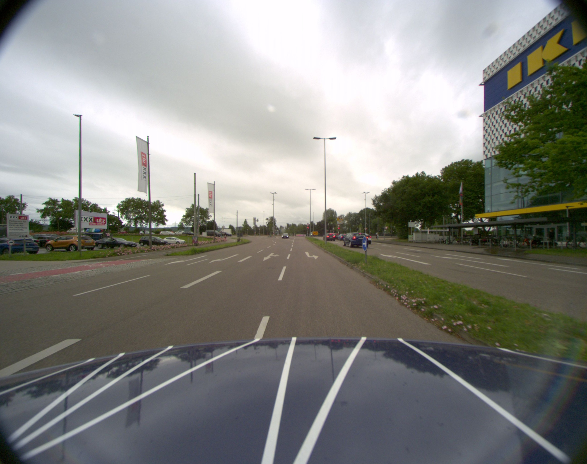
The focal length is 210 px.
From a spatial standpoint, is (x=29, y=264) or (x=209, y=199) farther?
(x=209, y=199)

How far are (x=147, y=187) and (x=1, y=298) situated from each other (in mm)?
15995

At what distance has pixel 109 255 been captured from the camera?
1597 centimetres

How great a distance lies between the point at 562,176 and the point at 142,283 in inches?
906

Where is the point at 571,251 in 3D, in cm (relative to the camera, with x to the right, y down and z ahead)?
(2093, 129, 1559)

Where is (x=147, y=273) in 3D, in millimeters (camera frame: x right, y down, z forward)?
(-7301, 1938, 10266)

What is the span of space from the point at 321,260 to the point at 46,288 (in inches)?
465

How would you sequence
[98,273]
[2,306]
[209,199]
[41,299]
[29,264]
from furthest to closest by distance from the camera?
[209,199]
[29,264]
[98,273]
[41,299]
[2,306]

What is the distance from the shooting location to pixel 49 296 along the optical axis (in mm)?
6535

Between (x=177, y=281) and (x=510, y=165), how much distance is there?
80.6 ft

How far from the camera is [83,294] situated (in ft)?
21.5

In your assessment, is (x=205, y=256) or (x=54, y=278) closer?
(x=54, y=278)

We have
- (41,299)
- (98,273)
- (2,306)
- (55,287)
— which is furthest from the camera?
(98,273)

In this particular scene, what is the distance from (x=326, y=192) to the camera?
23.5 metres

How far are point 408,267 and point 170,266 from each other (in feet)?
42.6

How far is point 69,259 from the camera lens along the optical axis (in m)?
14.4

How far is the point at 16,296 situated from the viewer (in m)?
6.55

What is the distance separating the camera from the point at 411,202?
107 feet

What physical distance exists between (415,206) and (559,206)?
57.2 ft

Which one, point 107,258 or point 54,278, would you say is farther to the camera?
point 107,258

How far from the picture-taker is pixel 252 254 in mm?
17274

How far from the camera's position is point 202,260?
14.9 m

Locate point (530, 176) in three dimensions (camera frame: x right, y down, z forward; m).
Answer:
(17.55, -4.29, 15.37)
